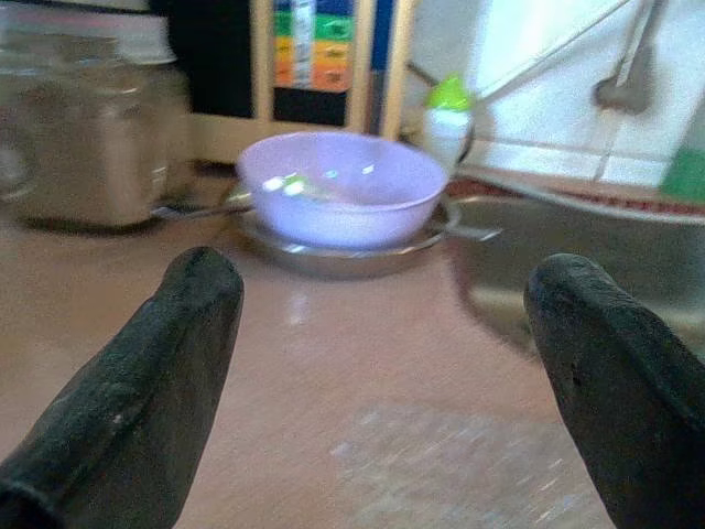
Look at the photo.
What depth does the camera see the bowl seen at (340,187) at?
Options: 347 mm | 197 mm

347 mm

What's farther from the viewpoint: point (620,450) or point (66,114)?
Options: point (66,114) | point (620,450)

point (66,114)

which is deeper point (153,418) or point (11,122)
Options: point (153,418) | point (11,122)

point (11,122)

